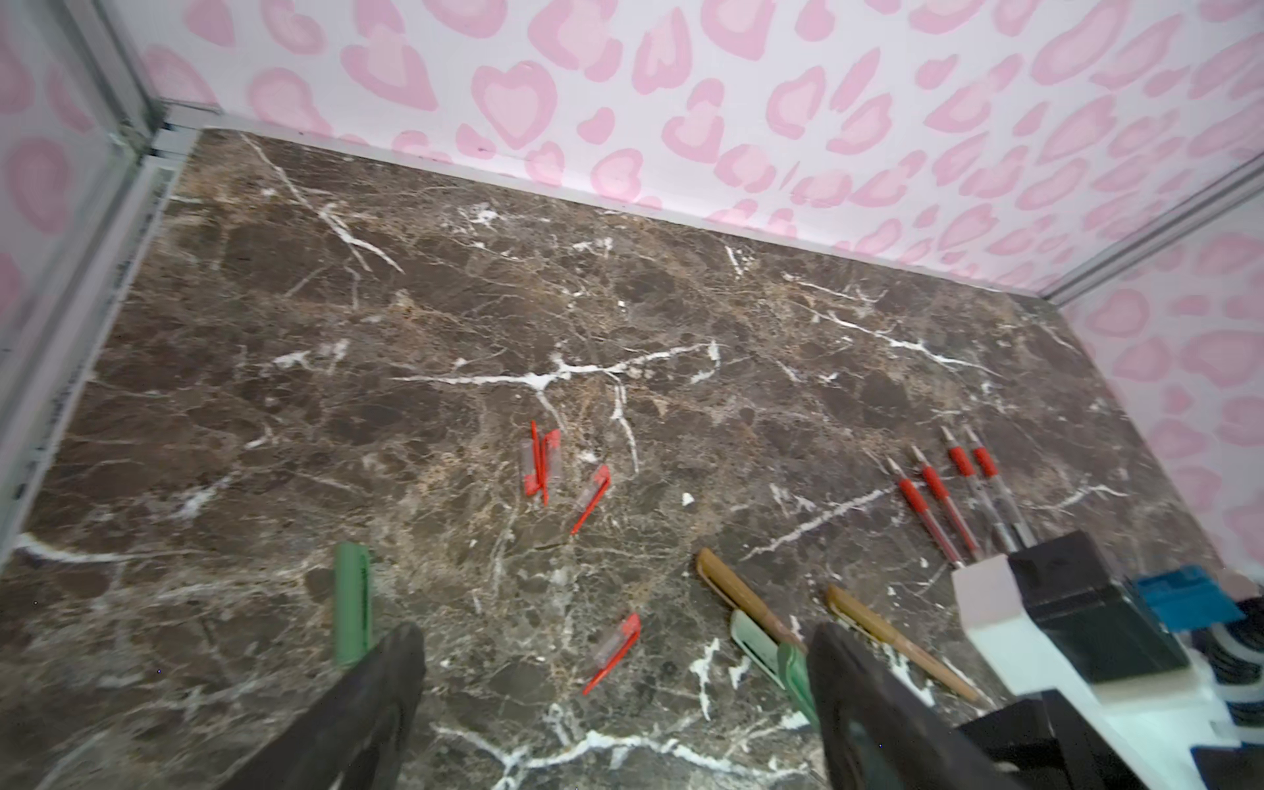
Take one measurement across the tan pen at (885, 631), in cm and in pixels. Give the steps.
Physical size ≈ 14.4 cm
Opposite edges: (827, 592), (980, 696)
Apparent size = √((980 − 827)² + (696 − 592)²) = 185 px
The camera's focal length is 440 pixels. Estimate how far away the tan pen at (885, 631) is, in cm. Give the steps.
Depth = focal length × physical size / apparent size = 440 × 14.4 / 185 = 34.2 cm
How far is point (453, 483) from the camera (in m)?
0.289
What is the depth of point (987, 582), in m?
0.157
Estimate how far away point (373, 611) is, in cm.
24.5
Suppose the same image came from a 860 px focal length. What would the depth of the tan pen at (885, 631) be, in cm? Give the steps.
Depth = focal length × physical size / apparent size = 860 × 14.4 / 185 = 66.9 cm
